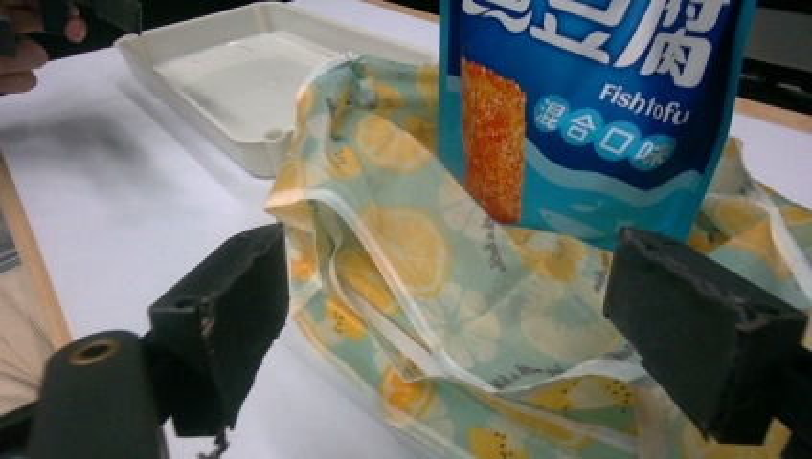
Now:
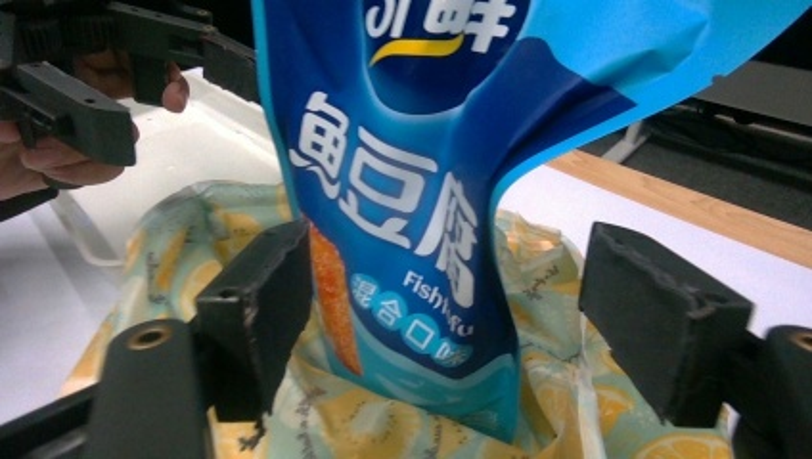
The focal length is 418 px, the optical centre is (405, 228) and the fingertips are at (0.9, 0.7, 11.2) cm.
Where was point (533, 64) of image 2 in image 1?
out of view
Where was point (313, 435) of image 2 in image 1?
[500, 244]
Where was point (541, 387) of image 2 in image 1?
[719, 205]
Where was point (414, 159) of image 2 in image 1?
out of view
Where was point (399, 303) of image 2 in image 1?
[593, 116]
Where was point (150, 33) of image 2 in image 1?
out of view
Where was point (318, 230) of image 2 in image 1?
[493, 72]
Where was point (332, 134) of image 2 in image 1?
out of view
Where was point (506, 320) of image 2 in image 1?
[716, 115]
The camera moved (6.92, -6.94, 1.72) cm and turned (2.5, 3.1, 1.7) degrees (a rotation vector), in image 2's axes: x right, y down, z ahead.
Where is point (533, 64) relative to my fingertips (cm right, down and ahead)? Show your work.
Match in image 1: out of view, so can't triangulate
Estimated depth ≈ 10.8 cm
Right of the camera = (x − centre x) × depth ÷ focal length = (533 − 405) × 10.8 ÷ 418 = 3.3 cm
Down from the camera = (y − centre y) × depth ÷ focal length = (64 − 228) × 10.8 ÷ 418 = -4.2 cm
From the fingertips = (right, down, depth) − fingertips = (3.3, -4.2, 10.8) − (0.9, 0.7, 11.2) = (2.4, -4.9, -0.4) cm
Would the fingertips close on that exact spot? no
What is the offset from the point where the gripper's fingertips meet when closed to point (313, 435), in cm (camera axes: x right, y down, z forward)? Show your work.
Match in image 1: (500, 244)
Lens distortion: small
Without the rotation = (500, 244) rotated by (-2.5, -3.1, -1.7) degrees = (477, 260)
Shift in y = 260 − 435 = -175 px
Pixels from centre = 260 − 228 = 32 px
Depth = (focal length × move down − pixels from centre × move ahead) ÷ shift = (418 × (-6.94) − 32 × 1.72) ÷ (-175) = (-2900.92 − 55.04) ÷ (-175) = -2955.96 ÷ (-175) = 16.9 cm
Right of the camera = (x − centre x) × depth ÷ focal length = (313 − 405) × 16.9 ÷ 418 = -3.7 cm
Down from the camera = (y − centre y) × depth ÷ focal length = (435 − 228) × 16.9 ÷ 418 = 8.4 cm
From the fingertips = (right, down, depth) − fingertips = (-3.7, 8.4, 16.9) − (0.9, 0.7, 11.2) = (-4.6, 7.7, 5.7) cm
Would the fingertips close on that exact spot? no
